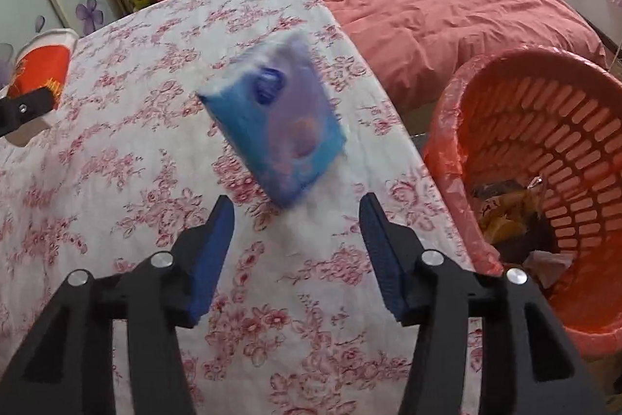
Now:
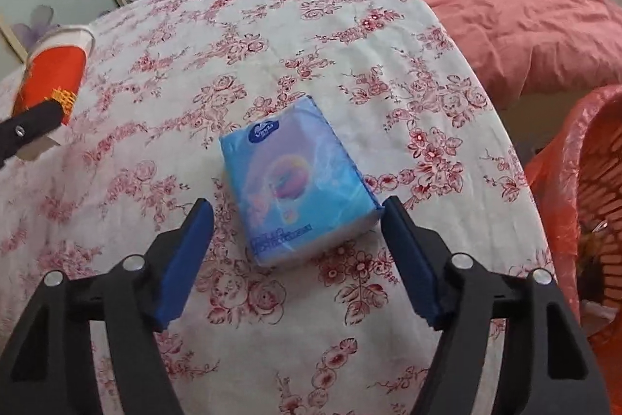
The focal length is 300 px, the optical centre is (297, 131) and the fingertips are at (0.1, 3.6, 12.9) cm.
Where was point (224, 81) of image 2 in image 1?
[167, 84]
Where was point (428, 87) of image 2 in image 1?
[318, 67]
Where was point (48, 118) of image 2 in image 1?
[43, 103]
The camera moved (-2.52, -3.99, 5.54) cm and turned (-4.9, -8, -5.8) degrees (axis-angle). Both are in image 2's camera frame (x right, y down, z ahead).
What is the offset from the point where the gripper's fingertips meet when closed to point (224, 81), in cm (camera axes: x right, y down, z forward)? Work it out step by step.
Same point in image 1: (167, 84)
Lens distortion: too large to triangulate
Depth ≈ 21.2 cm
Right of the camera ≈ -5.4 cm
Down from the camera ≈ -3.6 cm
From the fingertips = (right, down, depth) − fingertips = (-5.4, -3.6, 21.2) − (0.1, 3.6, 12.9) = (-5.5, -7.2, 8.3) cm
Would the fingertips close on that exact spot? no
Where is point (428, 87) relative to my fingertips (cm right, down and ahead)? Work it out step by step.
Same point in image 1: (318, 67)
Lens distortion: too large to triangulate
Depth ≈ 16.9 cm
Right of the camera ≈ 8.0 cm
Down from the camera ≈ -2.7 cm
From the fingertips = (right, down, depth) − fingertips = (8.0, -2.7, 16.9) − (0.1, 3.6, 12.9) = (7.9, -6.3, 4.0) cm
Would the fingertips close on that exact spot? no
